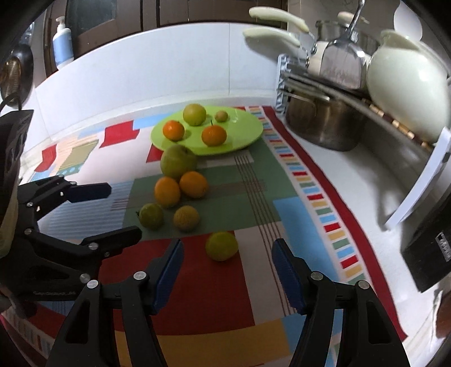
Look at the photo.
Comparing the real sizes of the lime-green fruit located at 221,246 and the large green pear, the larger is the large green pear.
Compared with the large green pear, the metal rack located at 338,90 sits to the right in the photo.
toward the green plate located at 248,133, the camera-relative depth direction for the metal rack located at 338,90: farther
